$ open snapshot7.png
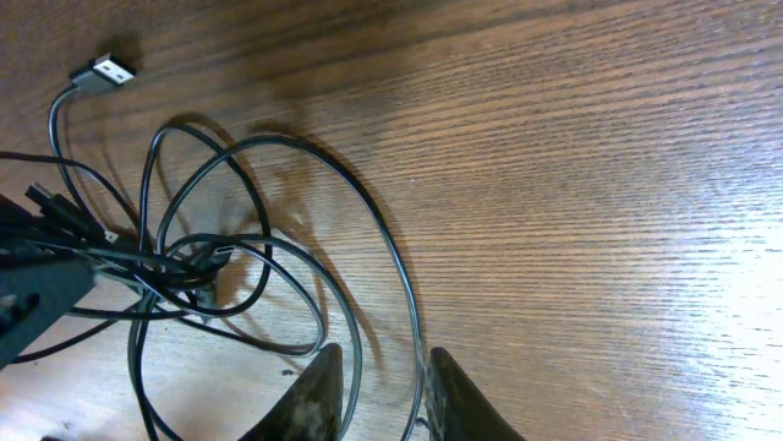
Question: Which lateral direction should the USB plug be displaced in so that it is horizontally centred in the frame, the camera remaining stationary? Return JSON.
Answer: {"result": "right"}

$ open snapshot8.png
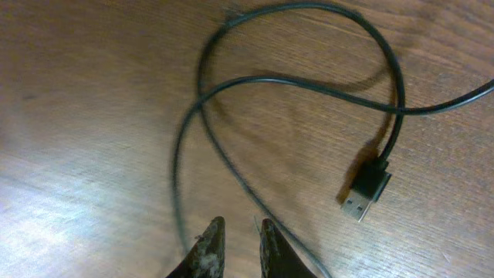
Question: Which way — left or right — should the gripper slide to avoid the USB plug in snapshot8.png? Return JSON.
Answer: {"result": "left"}

